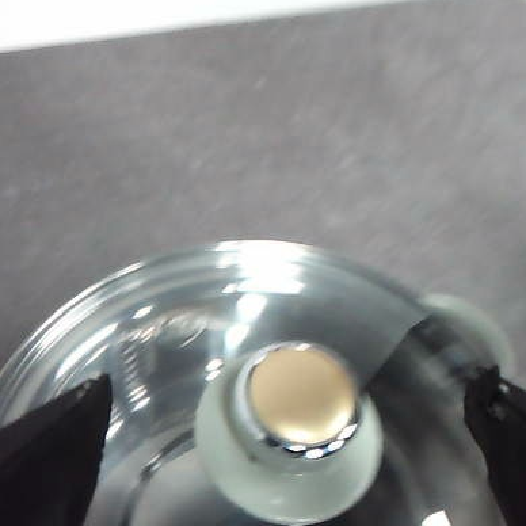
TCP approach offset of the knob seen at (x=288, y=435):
6.0 centimeters
